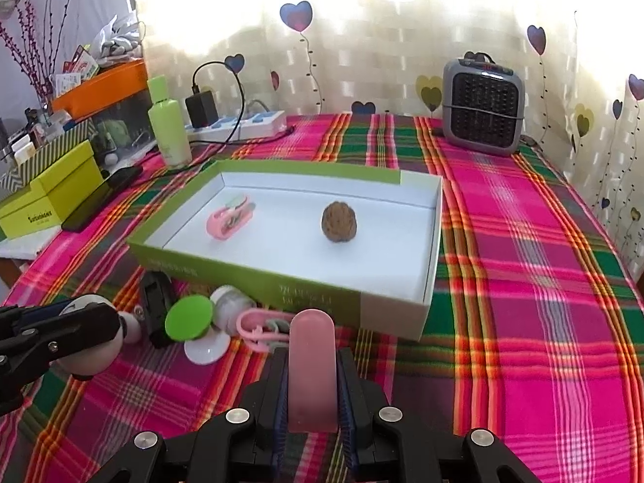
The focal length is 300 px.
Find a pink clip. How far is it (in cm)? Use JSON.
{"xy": [226, 221], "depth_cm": 25.5}
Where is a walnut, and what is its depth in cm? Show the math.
Position in the image: (340, 226)
Edges: (339, 201), (339, 241)
Span in the image = 241 - 201 = 40 px
Actual span ~ 3.1 cm
Depth = focal length * actual span / span in the image = 300 * 3.1 / 40 = 23.2 cm
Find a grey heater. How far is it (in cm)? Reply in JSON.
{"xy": [484, 95], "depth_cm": 28.8}
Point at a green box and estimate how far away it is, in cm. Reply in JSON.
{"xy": [386, 197], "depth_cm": 26.9}
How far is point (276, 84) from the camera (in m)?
0.51
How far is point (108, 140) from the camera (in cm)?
51.4
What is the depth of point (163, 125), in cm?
36.6
